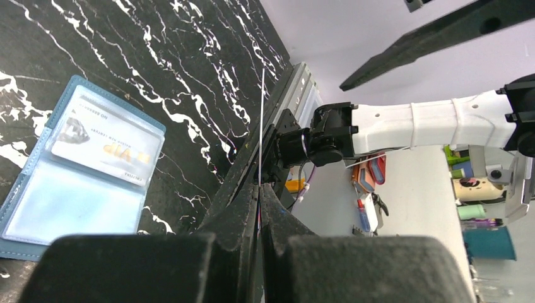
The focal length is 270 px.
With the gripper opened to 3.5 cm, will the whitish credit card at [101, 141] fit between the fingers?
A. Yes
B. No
B.
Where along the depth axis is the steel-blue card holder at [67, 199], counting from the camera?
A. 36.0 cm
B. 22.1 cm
B.
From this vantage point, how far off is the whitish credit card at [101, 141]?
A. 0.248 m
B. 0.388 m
A.
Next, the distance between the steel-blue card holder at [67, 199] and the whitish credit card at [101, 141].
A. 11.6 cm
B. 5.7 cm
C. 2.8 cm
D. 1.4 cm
B.
